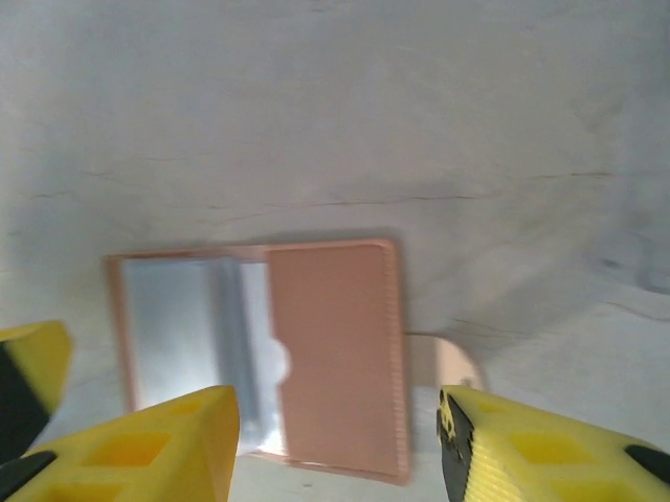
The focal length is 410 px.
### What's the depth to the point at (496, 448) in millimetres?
Around 63 mm.

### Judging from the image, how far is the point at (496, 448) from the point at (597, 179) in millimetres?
Around 116 mm.

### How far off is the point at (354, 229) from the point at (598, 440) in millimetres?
Around 121 mm.

